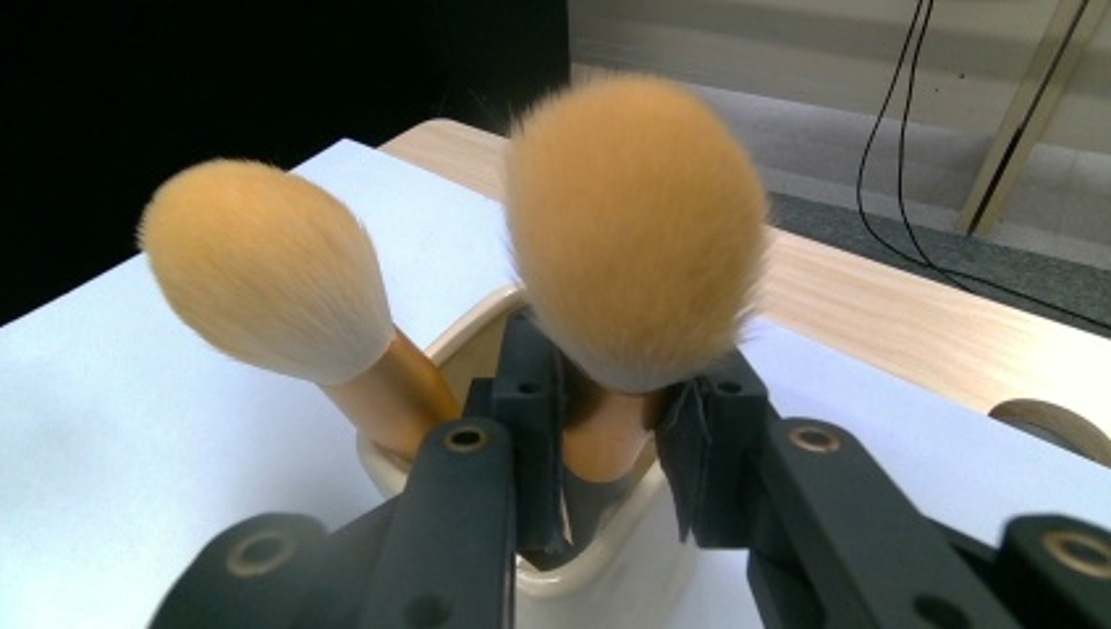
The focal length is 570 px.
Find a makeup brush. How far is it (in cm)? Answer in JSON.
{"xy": [255, 245], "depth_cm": 10.9}
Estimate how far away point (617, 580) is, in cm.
11.9
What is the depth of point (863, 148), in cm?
130.0
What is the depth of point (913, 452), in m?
0.244
